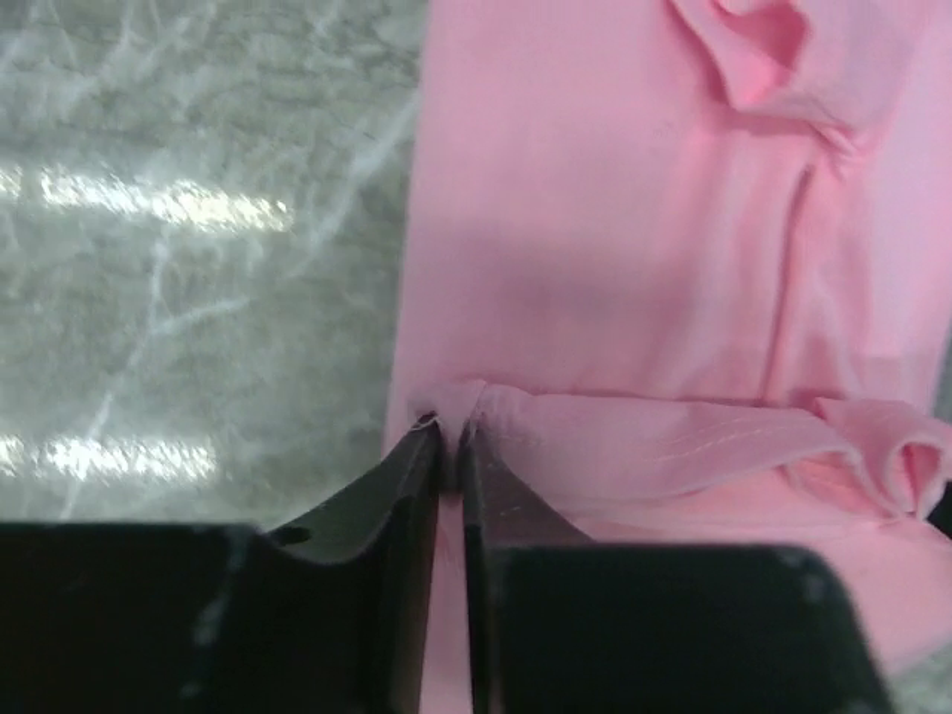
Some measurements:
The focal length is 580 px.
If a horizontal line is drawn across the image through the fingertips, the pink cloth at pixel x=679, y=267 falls above it.
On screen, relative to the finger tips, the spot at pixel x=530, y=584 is lower.
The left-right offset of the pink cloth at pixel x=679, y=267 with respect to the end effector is 7 centimeters right.
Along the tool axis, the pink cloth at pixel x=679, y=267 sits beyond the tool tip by 7 centimeters.
